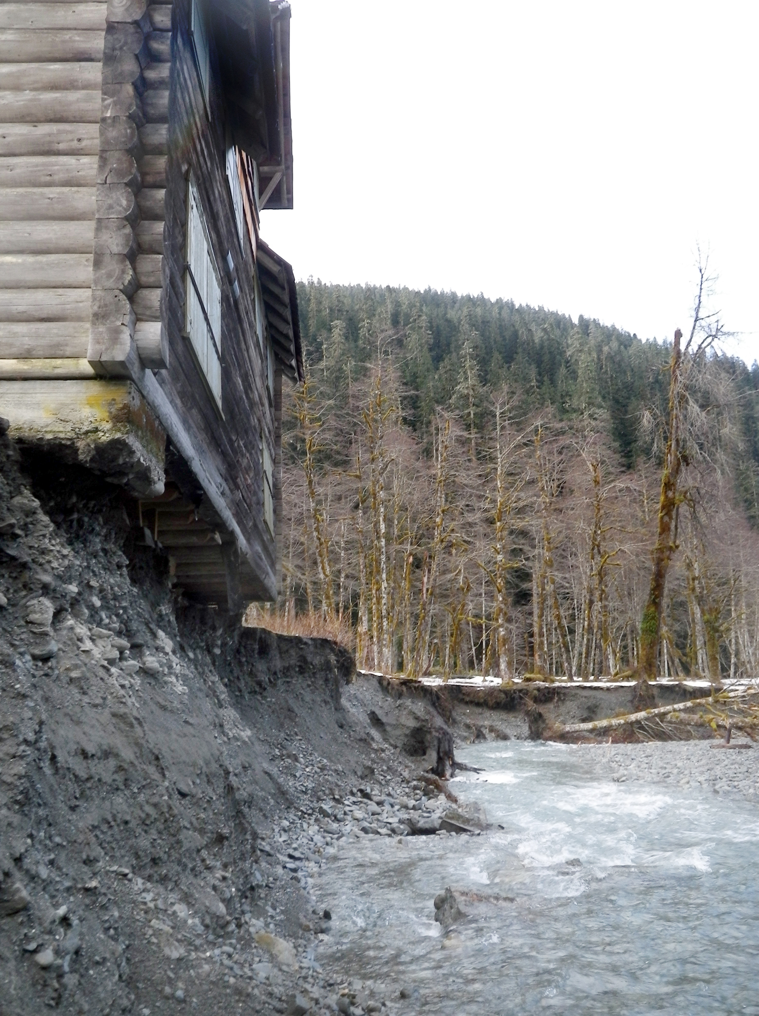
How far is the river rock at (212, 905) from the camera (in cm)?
453.5
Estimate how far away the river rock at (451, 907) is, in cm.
580.9
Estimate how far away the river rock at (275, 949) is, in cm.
473.0
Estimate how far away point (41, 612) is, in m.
4.156
